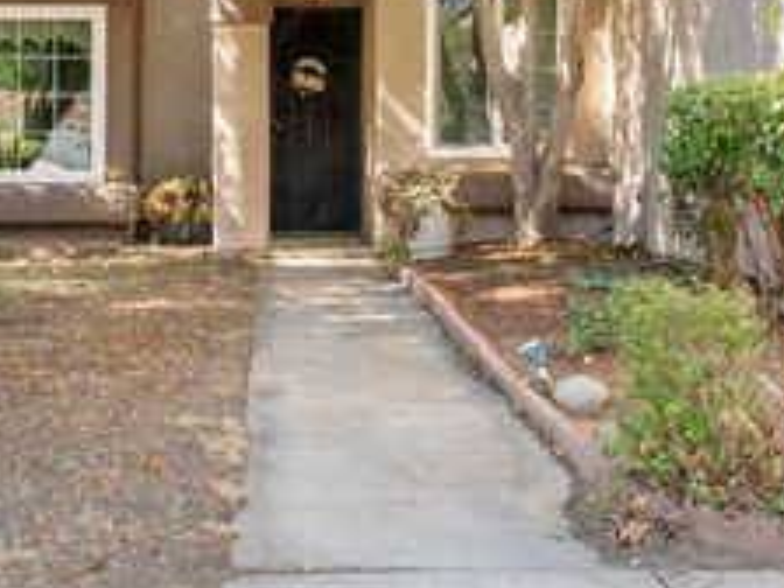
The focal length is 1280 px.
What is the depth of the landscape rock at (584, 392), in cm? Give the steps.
Opposite edges: (551, 394), (610, 394)
True span ≈ 28.6 cm
Apparent span = 610 − 551 = 59 px
Depth = focal length × true span / apparent span = 1280 × 28.6 / 59 = 620.5 cm
